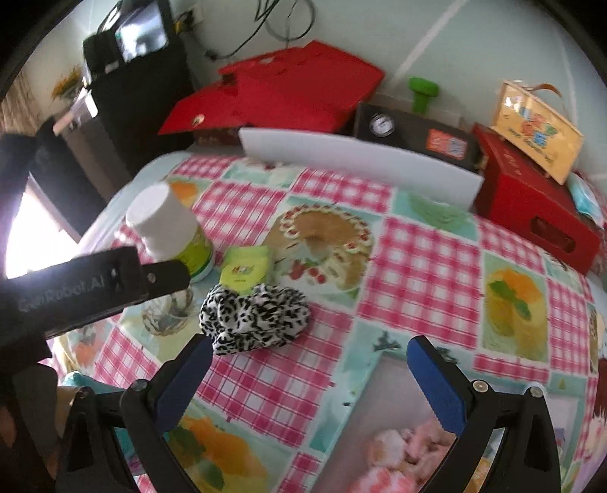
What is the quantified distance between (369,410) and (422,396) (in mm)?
44

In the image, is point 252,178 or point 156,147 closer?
point 252,178

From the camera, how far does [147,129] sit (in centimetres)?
43.0

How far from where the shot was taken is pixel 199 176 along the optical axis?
323 mm

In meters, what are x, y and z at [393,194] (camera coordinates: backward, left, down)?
(-0.265, -0.106, -0.090)

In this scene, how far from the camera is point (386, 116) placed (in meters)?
0.25

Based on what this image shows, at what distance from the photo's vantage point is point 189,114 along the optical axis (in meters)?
0.41

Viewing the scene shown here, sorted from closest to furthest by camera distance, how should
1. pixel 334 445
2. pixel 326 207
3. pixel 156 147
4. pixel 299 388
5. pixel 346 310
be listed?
pixel 334 445 < pixel 299 388 < pixel 346 310 < pixel 326 207 < pixel 156 147

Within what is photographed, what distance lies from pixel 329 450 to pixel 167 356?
0.551 ft

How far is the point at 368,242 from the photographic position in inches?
9.18

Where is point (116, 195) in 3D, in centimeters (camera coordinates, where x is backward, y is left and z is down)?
(-34.1, 39.1, -14.8)

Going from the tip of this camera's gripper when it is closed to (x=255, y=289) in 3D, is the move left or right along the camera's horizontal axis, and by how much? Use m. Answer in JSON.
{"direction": "left", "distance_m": 0.040}

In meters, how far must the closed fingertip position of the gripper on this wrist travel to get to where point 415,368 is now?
0.06

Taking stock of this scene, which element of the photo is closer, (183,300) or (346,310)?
(346,310)

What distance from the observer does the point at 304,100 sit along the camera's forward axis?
275 millimetres

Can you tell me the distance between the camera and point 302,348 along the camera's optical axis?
18.4 cm

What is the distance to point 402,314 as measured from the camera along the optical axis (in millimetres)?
190

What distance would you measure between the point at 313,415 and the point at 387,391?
0.196 feet

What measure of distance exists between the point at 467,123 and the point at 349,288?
1.753 feet

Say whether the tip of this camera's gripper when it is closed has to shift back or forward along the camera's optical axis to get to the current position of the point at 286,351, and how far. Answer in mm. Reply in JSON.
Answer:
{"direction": "forward", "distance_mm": 55}

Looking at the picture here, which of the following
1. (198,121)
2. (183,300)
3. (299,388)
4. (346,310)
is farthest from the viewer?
(198,121)

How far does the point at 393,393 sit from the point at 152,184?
1.531 feet

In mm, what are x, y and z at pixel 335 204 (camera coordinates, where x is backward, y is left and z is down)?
(-263, -32, -73)

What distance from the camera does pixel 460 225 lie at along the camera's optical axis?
235 millimetres

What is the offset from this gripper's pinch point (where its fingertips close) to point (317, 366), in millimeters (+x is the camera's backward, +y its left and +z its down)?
(-45, -7, 43)

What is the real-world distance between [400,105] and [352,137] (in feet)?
0.97

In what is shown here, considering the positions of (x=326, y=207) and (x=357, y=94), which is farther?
(x=357, y=94)
